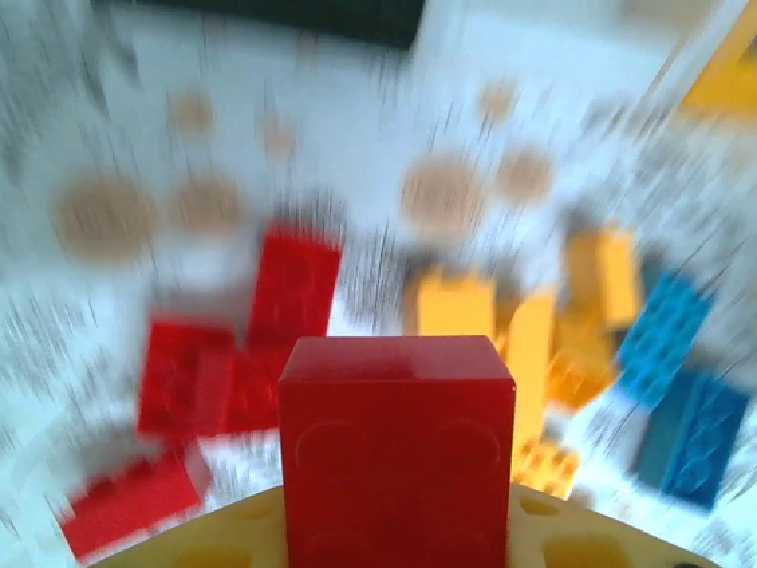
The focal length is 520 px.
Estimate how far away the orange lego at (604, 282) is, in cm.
22.6
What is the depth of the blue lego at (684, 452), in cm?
24.3
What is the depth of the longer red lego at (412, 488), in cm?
7.2
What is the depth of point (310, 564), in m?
0.073
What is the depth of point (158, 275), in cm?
22.2
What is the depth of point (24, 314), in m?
0.213
